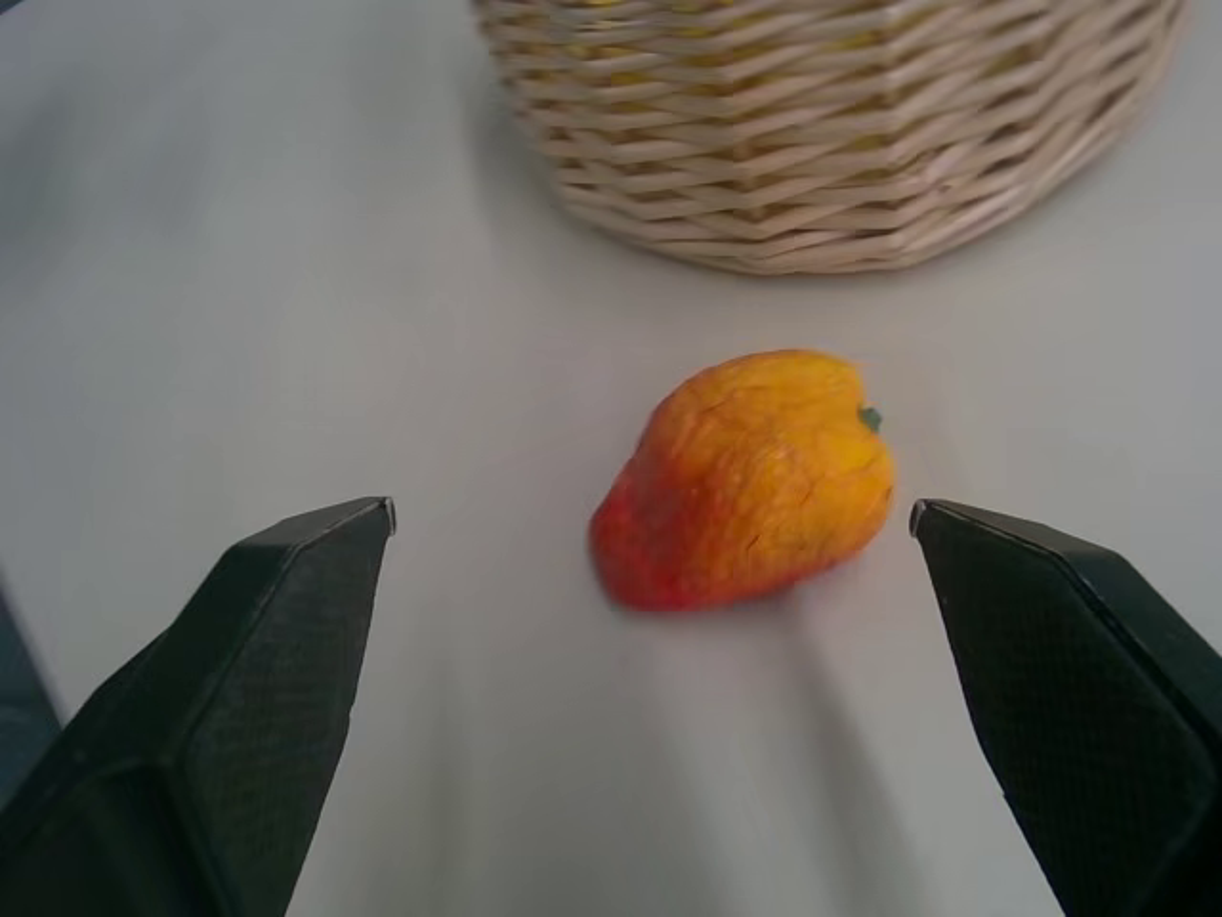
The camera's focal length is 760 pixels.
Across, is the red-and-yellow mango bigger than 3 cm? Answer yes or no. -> Yes
